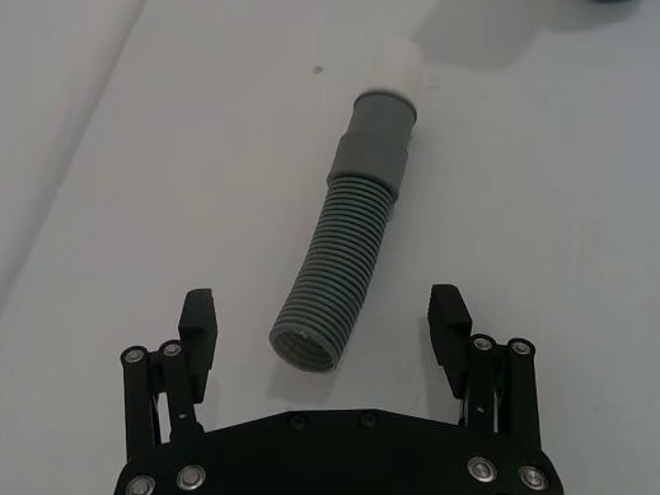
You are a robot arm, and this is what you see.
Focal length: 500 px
At what distance from the camera does the spot at (x=407, y=65) appear? In mm, please. Format: JSON

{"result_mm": 213}

Which is closer to the camera if you compare the spot at (x=389, y=14) and the spot at (x=645, y=176)? Format: JSON

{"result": "spot at (x=645, y=176)"}

Which one is more in the foreground, the spot at (x=332, y=468) or the spot at (x=459, y=248)? Format: JSON

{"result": "spot at (x=332, y=468)"}

